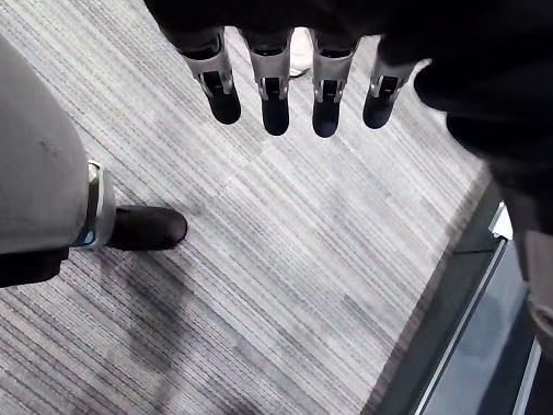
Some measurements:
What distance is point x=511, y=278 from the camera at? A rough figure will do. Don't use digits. Twenty-four inches.
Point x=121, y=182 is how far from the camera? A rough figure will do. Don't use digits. Twenty-two inches.
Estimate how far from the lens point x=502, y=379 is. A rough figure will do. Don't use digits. Twenty-two inches.
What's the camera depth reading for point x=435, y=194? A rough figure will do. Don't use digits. Thirty inches.
